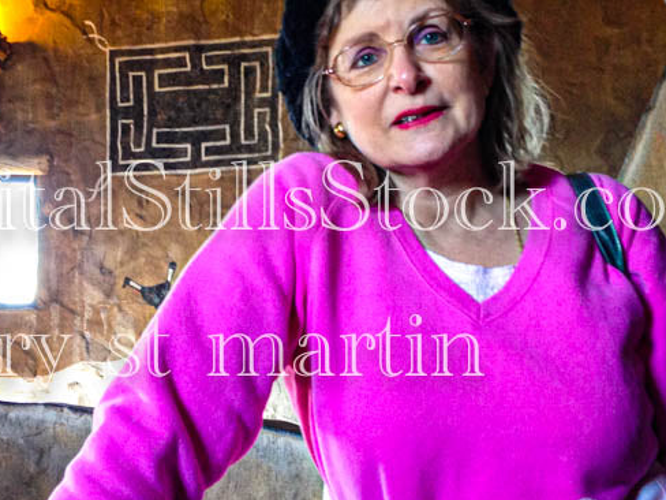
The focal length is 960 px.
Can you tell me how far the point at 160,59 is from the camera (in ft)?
14.2

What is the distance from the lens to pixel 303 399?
2.90 feet

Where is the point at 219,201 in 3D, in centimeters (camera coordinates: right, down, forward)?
(-51, -21, 424)

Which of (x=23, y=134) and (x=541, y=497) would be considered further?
(x=23, y=134)

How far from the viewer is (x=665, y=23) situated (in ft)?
11.2

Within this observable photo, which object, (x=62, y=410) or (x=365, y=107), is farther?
(x=62, y=410)

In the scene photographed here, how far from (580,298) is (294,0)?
0.39 meters

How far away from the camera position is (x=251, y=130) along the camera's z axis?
4190 mm

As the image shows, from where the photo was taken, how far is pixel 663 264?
89 cm

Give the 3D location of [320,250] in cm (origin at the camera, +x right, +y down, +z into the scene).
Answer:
(-1, 0, 86)

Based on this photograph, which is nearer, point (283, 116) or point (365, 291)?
point (365, 291)

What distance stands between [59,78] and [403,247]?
3.88 m

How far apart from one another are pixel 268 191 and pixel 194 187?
11.3 feet

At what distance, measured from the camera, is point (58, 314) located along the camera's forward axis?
4.37 meters

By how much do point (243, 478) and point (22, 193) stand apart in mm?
1877

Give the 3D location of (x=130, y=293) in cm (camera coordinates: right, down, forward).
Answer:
(-92, 19, 430)

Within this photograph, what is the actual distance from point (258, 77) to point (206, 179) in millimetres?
508

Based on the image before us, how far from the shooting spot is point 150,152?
4323 millimetres

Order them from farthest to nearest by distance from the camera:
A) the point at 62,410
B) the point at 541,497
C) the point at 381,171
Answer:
1. the point at 62,410
2. the point at 381,171
3. the point at 541,497

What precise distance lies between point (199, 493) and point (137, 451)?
0.08 meters

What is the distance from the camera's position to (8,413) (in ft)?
13.5

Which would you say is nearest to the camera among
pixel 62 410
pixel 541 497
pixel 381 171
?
pixel 541 497

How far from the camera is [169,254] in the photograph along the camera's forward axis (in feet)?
14.0
